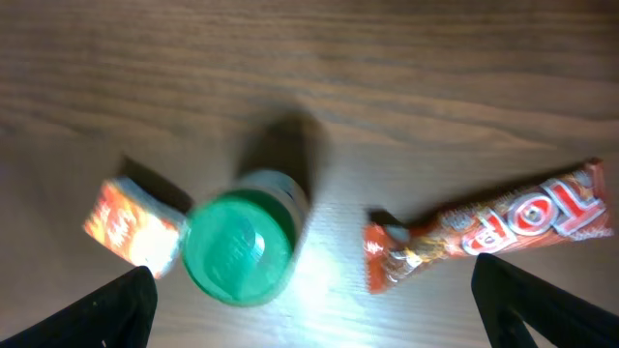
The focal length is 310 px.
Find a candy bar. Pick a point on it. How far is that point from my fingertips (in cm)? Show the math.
Where the fingertips would meet: at (305, 287), depth ≈ 9.5 cm
Candy bar: at (551, 213), depth ≈ 20.8 cm
Ahead = object depth - fingertip depth = 20.8 - 9.5 = 11.3 cm
Right of the fingertips ≈ 16.4 cm
Down from the fingertips ≈ -0.8 cm
Total distance = sqrt(ahead^2 + right^2 + down^2) = sqrt(11.3^2 + 16.4^2 + (-0.8)^2) = 19.9 cm
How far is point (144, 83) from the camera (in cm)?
24.8
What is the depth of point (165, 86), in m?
0.246
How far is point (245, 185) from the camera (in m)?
0.200
